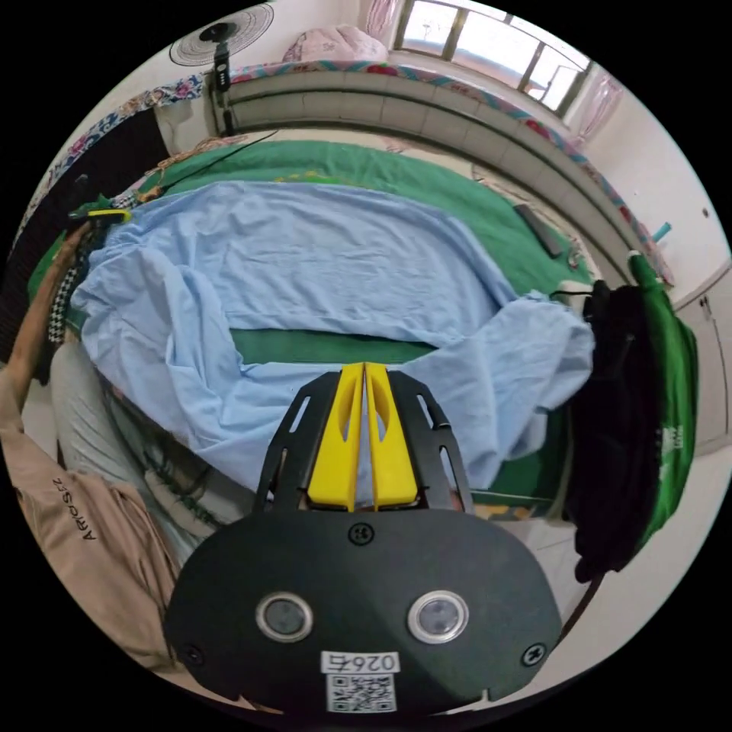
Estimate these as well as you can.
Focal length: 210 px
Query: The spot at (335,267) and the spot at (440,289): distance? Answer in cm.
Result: 17.5
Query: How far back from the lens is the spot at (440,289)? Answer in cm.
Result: 32.7
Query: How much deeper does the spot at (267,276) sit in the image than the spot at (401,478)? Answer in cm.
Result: 23.9
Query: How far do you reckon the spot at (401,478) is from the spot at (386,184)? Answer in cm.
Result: 59.7
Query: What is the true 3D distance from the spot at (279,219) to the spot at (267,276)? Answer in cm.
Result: 13.8
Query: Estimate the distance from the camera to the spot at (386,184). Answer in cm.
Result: 40.7
